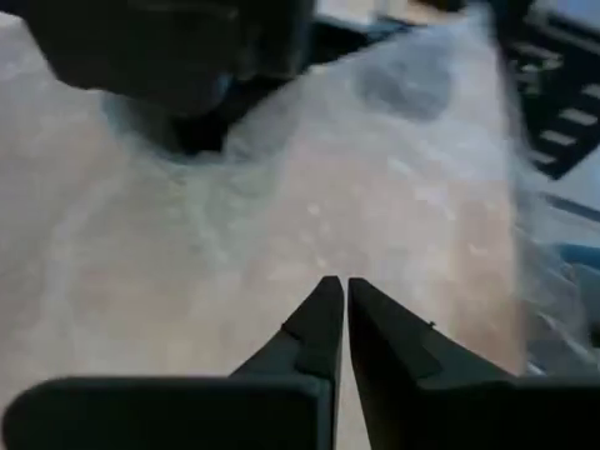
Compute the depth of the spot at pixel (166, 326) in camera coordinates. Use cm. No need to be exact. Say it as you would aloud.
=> Twenty-three centimetres.
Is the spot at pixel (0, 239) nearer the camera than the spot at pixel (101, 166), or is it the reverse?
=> The spot at pixel (0, 239).
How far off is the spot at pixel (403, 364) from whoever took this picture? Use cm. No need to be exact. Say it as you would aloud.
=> Six centimetres.
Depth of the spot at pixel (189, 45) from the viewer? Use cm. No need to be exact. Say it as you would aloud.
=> Ten centimetres.
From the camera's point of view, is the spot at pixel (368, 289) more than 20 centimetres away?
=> No.
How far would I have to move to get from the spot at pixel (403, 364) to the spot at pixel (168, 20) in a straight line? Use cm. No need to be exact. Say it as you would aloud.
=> Nine centimetres.
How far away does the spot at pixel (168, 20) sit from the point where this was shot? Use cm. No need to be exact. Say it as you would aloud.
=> Nine centimetres.
